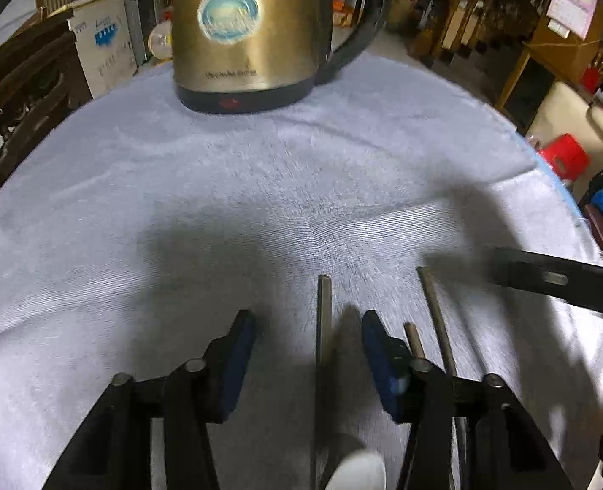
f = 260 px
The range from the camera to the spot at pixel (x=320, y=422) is 102mm.
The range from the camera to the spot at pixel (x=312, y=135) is 202mm.
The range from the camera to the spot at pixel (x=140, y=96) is 233mm.
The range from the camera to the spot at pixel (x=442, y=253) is 155mm.
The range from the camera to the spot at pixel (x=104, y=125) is 203mm.
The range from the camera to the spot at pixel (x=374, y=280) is 142mm.
